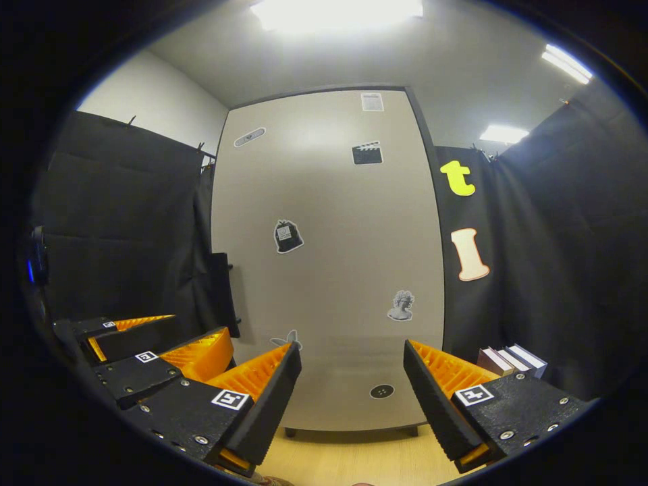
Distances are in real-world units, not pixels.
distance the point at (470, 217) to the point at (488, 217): 11.3 cm
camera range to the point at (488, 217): 84.0 cm
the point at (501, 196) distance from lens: 78.2 cm
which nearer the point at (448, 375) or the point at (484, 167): the point at (448, 375)
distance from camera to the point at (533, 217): 65.1 cm
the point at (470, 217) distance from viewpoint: 86.3 cm
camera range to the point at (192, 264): 70.6 cm
